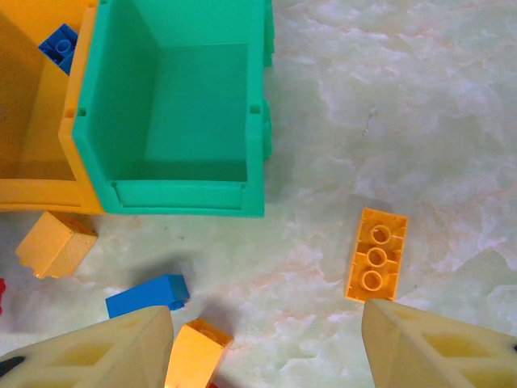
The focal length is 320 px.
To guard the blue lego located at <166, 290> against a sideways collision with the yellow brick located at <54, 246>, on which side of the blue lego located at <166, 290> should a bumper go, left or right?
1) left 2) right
1
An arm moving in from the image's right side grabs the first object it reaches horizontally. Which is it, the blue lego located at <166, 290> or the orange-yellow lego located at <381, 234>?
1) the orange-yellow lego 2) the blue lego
1
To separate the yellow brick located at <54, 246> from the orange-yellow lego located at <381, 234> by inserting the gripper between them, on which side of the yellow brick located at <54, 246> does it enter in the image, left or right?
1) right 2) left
1
